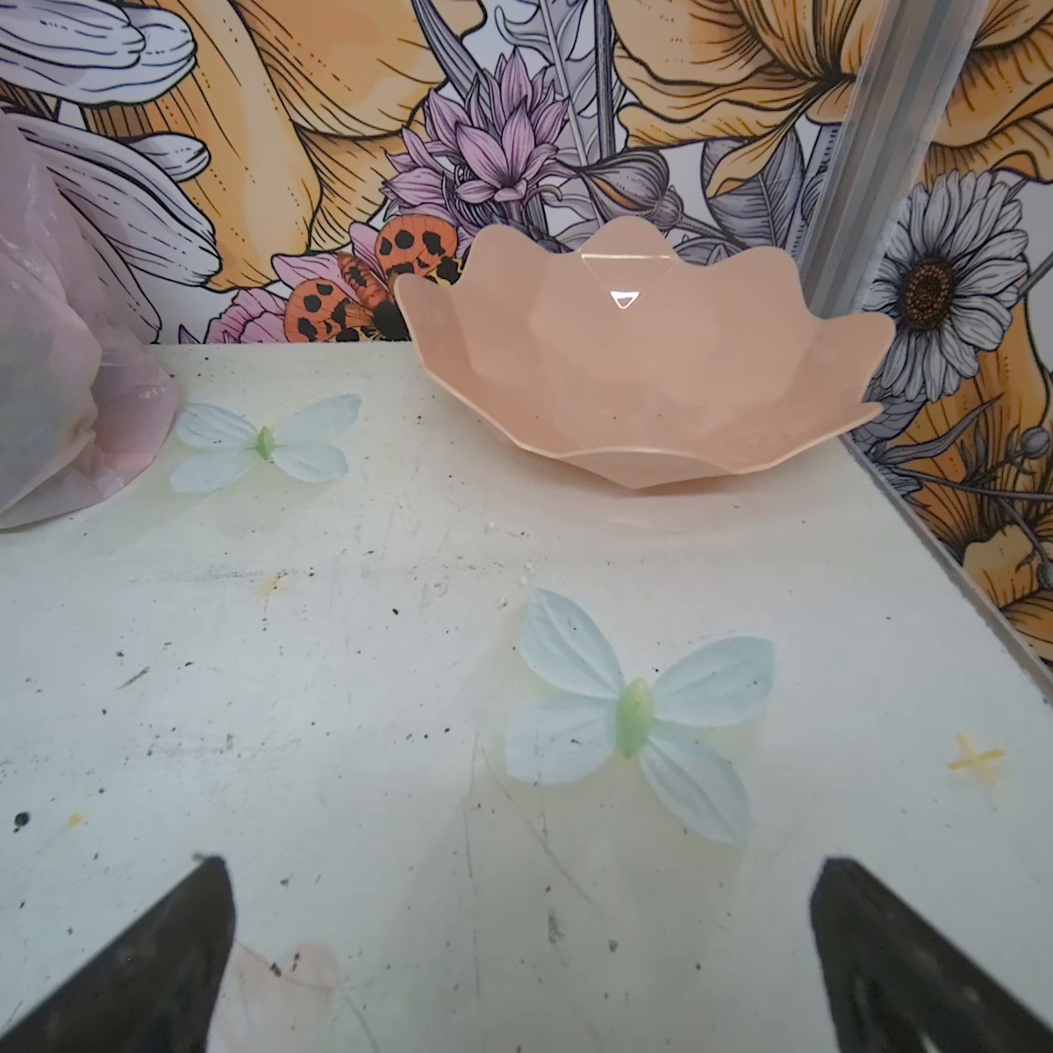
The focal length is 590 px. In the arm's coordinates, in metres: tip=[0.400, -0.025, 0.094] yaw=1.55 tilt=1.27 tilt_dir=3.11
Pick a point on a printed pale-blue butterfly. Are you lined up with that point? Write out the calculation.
Printed pale-blue butterfly: at (631, 712)
Going straight down, the gripper lands at: (510, 1018)
Error right in the picture ≈ 0.045 m
Error up in the picture ≈ 0.088 m
Picture right, in the arm's axes = (cos(yaw), sin(yaw)) = (cos(1.55), sin(1.55)) = (0.021, 1.000)
Picture up, in the arm's axes = (-sin(yaw), cos(yaw)) = (-1.000, 0.021)
Move = error right × picture right + error up × picture up = 0.045 × (0.021, 1.000) + 0.088 × (-1.000, 0.021) = (-0.087, 0.047) m
Target = tip + move = (0.400, -0.025) + (-0.087, 0.047) = (0.313, 0.022) m
Distance to move = √((-0.087)² + 0.047²) = 0.099 m
Lined up (within 0.02 m)? 0.099 ≥ 0.02, so no
